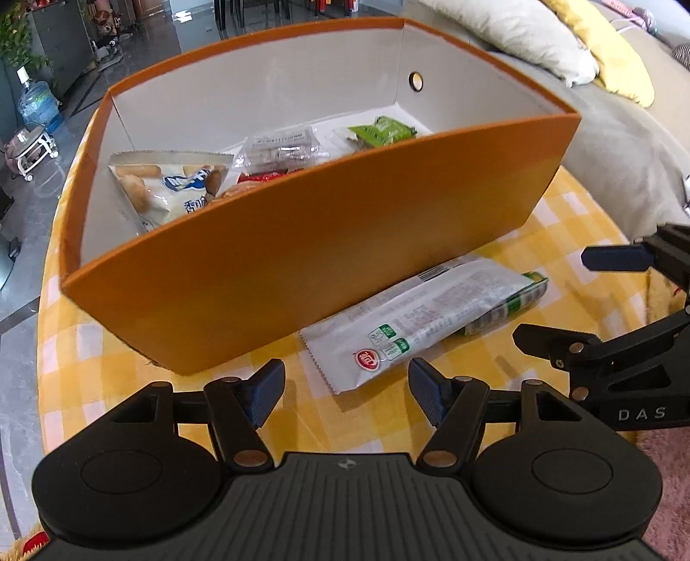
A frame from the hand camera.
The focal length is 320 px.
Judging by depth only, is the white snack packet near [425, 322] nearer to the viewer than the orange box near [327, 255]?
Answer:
no
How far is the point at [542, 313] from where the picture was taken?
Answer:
20.2 cm
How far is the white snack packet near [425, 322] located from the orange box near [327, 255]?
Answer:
6.5 cm
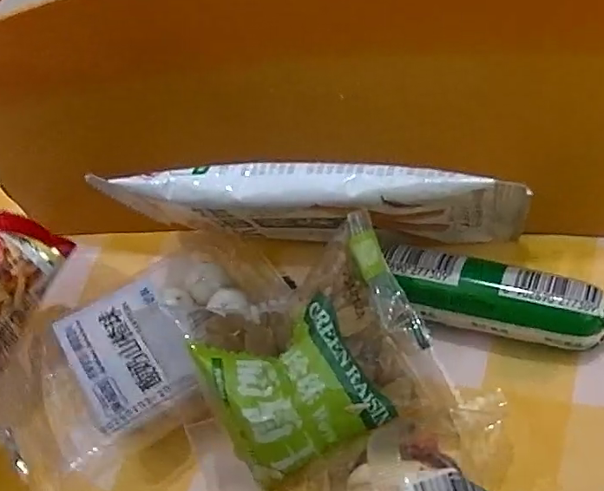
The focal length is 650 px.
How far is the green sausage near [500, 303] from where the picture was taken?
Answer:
18.6 cm
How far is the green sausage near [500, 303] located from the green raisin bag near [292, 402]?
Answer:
7.1 cm
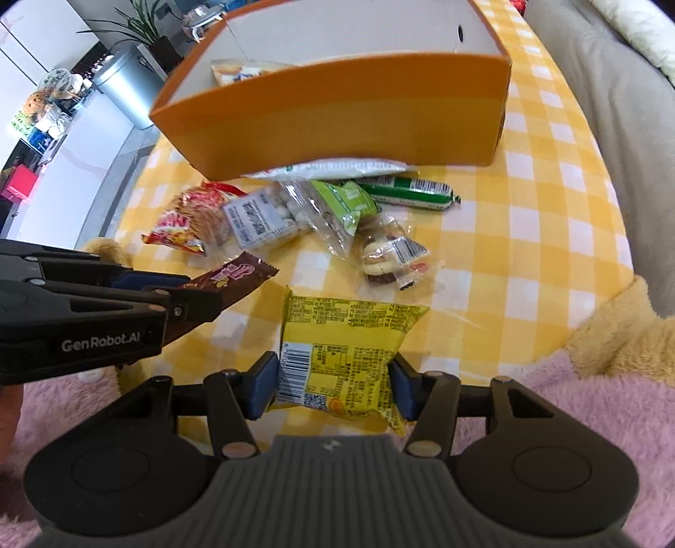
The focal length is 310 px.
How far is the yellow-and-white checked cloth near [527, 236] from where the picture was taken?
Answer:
21.4 cm
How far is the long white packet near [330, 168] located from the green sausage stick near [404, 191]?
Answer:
6.0 cm
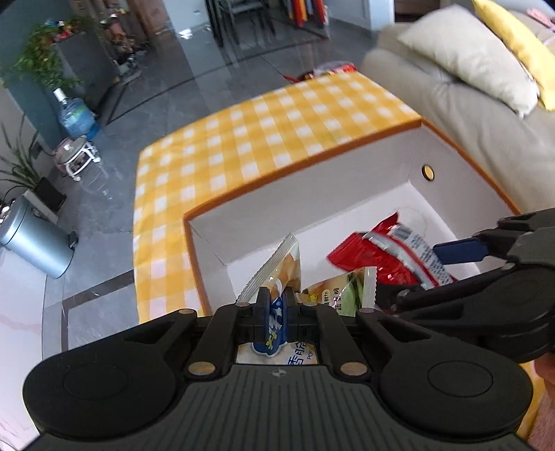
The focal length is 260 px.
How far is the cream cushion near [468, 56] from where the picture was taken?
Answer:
39.9 cm
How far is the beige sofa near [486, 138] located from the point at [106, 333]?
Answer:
127.8 cm
